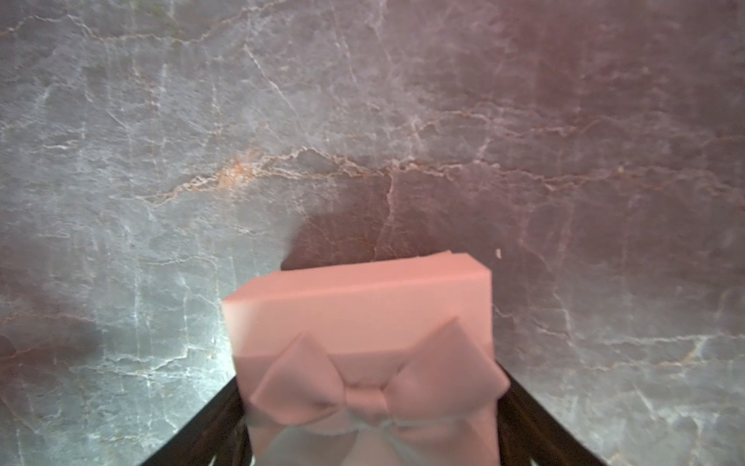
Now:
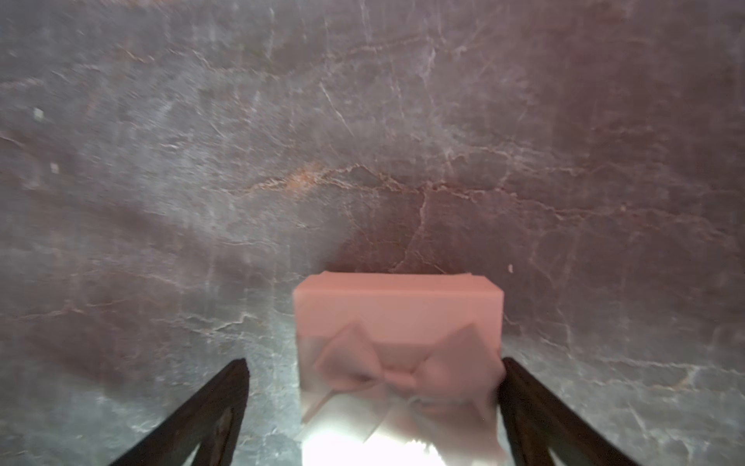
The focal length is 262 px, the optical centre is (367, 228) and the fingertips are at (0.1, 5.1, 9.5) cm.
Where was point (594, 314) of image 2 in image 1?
[594, 294]
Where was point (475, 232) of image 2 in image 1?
[455, 215]
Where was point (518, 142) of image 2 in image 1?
[497, 101]
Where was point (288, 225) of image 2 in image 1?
[228, 233]
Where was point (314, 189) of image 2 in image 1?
[254, 184]
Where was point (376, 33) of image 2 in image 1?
out of view
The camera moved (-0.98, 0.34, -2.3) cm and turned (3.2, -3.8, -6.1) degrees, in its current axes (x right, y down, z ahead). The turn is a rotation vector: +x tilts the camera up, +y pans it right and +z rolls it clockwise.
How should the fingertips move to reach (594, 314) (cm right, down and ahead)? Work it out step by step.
Match in image 1: (594, 294)
Lens distortion: small
Without the rotation = (594, 294) rotated by (-3.2, 3.8, 6.1) degrees = (621, 341)
Disparity in x = 621 - 594 = 27 px
Pixels from centre = 621 - 367 = 254 px
Depth = (focal length * move right - pixels from centre * move ahead) / disparity = (262 * (-0.98) - 254 * (-2.3)) / 27 = (-256.76 - (-584.2)) / 27 = 327.44 / 27 = 12.1 cm
Right of the camera ≈ 10.5 cm
Down from the camera ≈ 3.8 cm
Offset = (right, down, depth) - fingertips = (10.5, 3.8, 12.1) - (0.1, 5.1, 9.5) = (10.4, -1.3, 2.6) cm
Between the fingers? no
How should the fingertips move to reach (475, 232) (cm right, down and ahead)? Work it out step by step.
Match in image 1: (455, 215)
Lens distortion: small
Without the rotation = (455, 215) rotated by (-3.2, 3.8, 6.1) degrees = (475, 240)
Disparity in y = 240 - 232 = 8 px, too small to triangulate
Depth ≈ 12.4 cm
Right of the camera = (x - centre x) * depth / focal length = (475 - 367) * 12.4 / 262 = 5.1 cm
Down from the camera = (y - centre y) * depth / focal length = (232 - 228) * 12.4 / 262 = 0.2 cm
Offset = (right, down, depth) - fingertips = (5.1, 0.2, 12.4) - (0.1, 5.1, 9.5) = (5.0, -4.9, 2.9) cm
Between the fingers? no
